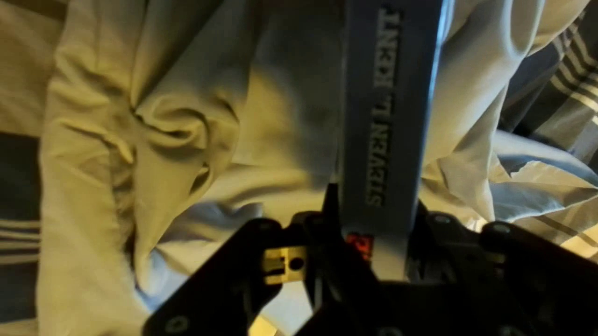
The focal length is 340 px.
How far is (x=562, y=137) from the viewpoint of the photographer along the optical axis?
342mm

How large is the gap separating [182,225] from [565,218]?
504mm

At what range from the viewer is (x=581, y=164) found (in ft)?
1.181

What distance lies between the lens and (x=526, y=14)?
0.621ft

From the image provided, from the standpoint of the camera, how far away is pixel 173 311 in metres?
0.082

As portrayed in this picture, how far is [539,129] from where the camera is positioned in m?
0.330

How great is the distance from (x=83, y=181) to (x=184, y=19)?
10.8 cm

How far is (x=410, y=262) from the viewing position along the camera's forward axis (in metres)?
0.106

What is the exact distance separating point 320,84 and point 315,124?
1.05 inches

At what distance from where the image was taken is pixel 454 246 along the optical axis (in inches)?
4.10

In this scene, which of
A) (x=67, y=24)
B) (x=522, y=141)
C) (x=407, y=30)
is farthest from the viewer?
(x=522, y=141)

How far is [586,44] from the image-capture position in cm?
29.0

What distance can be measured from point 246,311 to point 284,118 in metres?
0.146

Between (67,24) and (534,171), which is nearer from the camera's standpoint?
(67,24)

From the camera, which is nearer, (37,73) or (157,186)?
(37,73)

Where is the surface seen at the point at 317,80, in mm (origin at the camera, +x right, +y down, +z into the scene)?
(9, -53, 204)

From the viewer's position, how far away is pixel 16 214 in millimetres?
207

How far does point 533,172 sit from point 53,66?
1.236 ft

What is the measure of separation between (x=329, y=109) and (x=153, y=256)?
157mm

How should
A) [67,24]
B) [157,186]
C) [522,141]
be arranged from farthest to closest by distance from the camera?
1. [522,141]
2. [157,186]
3. [67,24]

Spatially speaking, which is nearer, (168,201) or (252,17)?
(252,17)

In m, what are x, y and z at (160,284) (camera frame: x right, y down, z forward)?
(-0.104, 0.084, 0.251)

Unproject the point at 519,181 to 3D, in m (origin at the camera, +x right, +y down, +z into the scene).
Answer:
(0.203, 0.011, 0.320)
